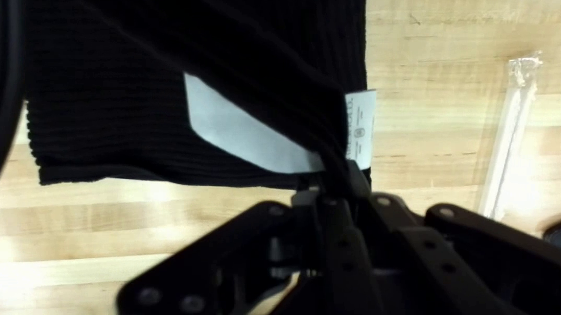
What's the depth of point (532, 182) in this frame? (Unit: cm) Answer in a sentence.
Point (532, 182) sits 33.5 cm from the camera.
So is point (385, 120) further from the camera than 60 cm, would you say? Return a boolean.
false
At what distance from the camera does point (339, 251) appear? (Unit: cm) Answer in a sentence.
Relative to the camera, point (339, 251) sits at a depth of 9.6 cm.
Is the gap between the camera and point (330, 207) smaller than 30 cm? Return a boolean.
true
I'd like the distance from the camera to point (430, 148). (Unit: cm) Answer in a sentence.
The z-distance from the camera to point (430, 148) is 30.6 cm.
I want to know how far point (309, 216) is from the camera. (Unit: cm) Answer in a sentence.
From where the picture was taken, point (309, 216) is about 12.8 cm away.
